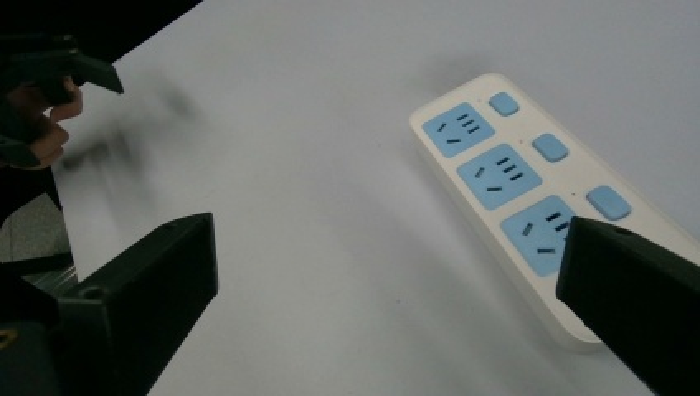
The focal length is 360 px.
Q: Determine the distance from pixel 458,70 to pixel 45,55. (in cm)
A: About 34.7 cm
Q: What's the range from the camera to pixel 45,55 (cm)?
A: About 30.4 cm
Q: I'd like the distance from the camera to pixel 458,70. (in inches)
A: About 11.3 in
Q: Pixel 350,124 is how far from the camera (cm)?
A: About 29.4 cm
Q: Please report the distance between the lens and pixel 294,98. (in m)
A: About 0.334 m
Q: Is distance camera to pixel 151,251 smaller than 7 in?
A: Yep
